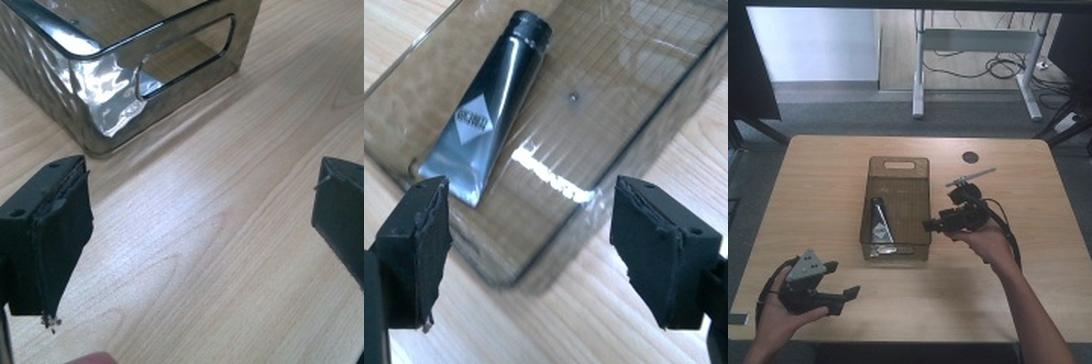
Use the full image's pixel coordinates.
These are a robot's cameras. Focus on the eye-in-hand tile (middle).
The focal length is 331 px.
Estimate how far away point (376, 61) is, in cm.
34.3
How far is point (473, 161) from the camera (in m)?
0.239
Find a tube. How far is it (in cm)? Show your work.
Pixel: (493, 107)
Endpoints: (468, 88), (515, 118)
Size in the image = √((515 − 468)² + (118 − 88)²) = 56 px
Physical size ≈ 4.3 cm
Depth = focal length × physical size / size in the image = 331 × 4.3 / 56 = 25.4 cm
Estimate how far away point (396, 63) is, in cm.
21.8
